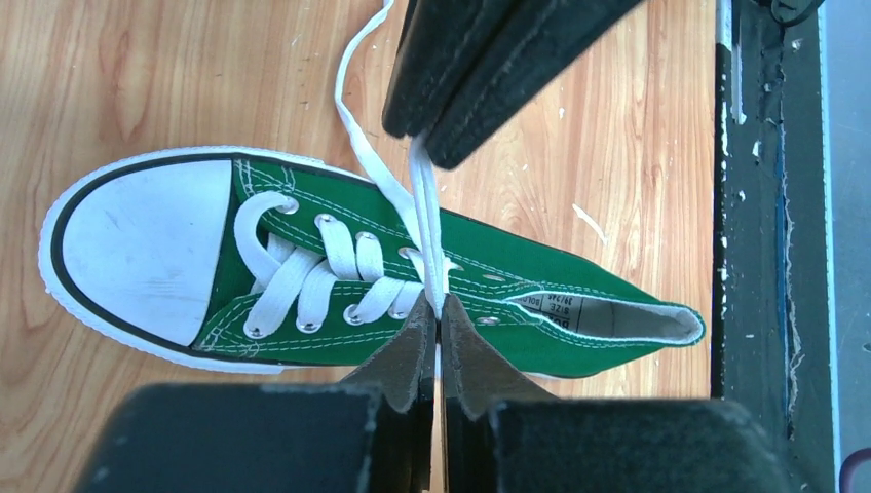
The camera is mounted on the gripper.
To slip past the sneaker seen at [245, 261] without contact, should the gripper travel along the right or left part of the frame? Right.
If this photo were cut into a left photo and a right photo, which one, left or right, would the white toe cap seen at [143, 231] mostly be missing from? Right.
